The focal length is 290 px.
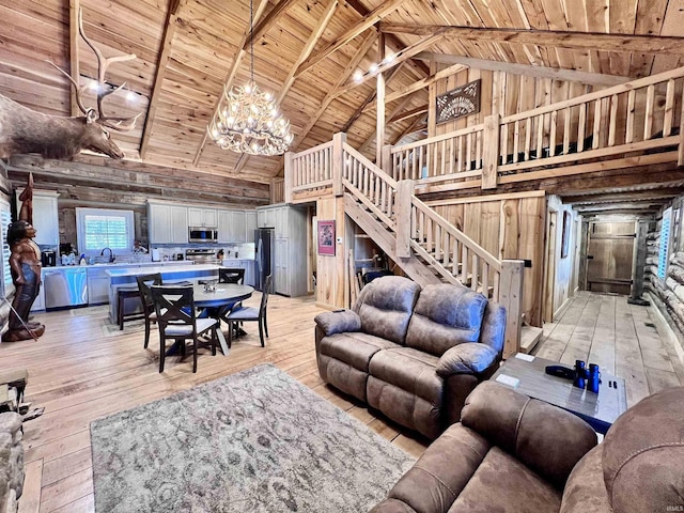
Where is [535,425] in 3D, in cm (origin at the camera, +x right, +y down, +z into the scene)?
(88, 77, 130)

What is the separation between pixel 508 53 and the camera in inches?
184

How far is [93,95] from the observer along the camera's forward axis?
5230 mm

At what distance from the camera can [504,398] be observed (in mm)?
1451

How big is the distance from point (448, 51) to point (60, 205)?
28.1ft

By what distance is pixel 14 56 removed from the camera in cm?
434

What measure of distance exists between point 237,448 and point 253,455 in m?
0.15

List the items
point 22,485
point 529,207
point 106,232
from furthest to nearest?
point 106,232 > point 529,207 > point 22,485

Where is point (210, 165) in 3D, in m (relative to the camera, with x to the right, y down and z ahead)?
(-3.55, -2.46, 7.68)

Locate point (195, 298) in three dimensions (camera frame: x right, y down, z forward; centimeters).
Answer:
(-179, 51, 348)

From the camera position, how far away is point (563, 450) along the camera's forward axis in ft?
3.97

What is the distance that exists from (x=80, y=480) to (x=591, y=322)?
6.67m

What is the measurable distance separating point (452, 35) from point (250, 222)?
656 cm

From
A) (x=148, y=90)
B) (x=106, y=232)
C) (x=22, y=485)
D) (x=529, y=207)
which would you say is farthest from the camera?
(x=106, y=232)

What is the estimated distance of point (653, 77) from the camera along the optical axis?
3.27 m

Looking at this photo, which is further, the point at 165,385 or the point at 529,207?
the point at 529,207

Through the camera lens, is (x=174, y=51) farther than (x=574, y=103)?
Yes

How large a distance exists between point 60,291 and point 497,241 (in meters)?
8.24

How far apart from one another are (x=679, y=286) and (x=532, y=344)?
2.24 metres

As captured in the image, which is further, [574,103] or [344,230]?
[344,230]

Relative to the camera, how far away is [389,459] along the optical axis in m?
1.96

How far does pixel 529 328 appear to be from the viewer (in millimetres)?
4160

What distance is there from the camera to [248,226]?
28.1 feet
